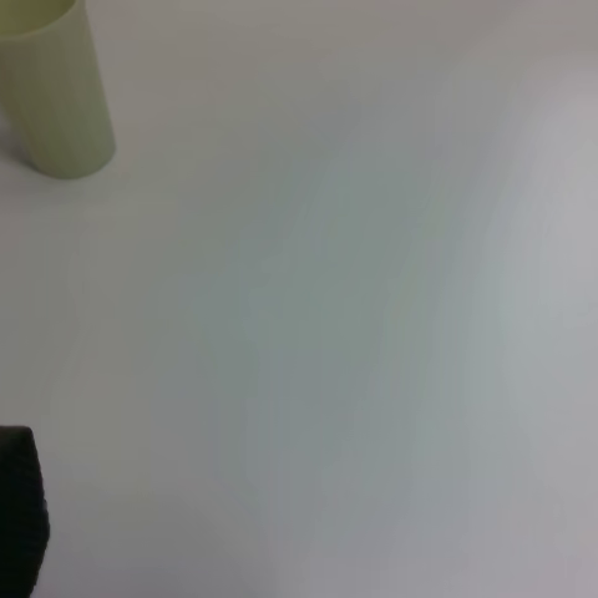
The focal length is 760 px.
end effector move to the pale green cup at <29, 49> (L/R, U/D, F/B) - 0.13 m left, 0.05 m up, 0.26 m forward
